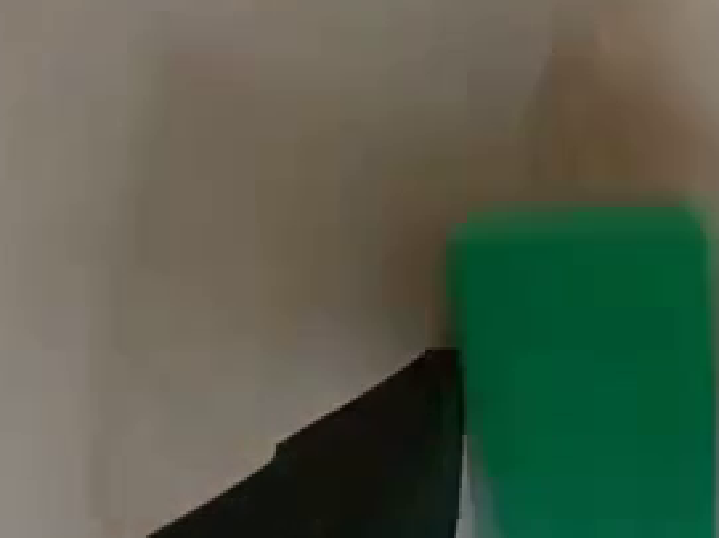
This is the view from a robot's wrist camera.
Estimate depth: the green block @ (585, 430). It may not be in the frame, in which case answer "missing".
10.3 centimeters.
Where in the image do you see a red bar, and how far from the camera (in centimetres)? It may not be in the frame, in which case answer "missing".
missing
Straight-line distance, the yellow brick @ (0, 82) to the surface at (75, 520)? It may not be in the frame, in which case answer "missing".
missing
